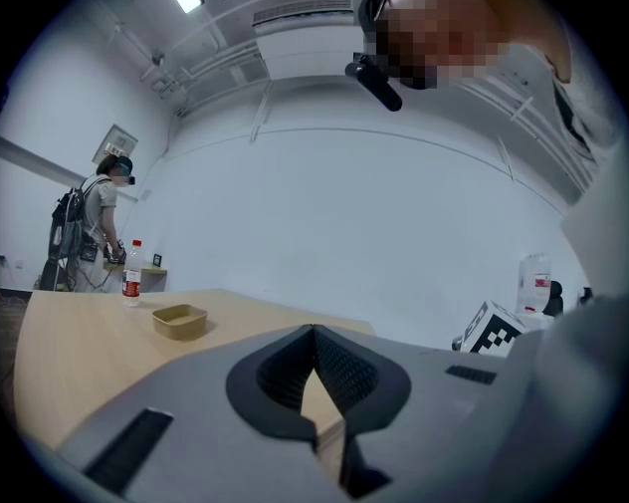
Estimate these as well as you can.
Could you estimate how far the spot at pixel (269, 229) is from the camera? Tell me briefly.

Looks like 1.017 meters.

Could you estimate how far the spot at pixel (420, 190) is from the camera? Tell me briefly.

Looks like 0.906 meters.

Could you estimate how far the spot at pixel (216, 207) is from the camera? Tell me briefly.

Looks like 1.125 meters.

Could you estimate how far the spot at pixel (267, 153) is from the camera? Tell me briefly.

Looks like 1.126 meters.

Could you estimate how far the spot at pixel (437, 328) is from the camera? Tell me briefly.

Looks like 0.769 meters.

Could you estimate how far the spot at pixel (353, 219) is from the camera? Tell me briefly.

Looks like 0.945 meters.

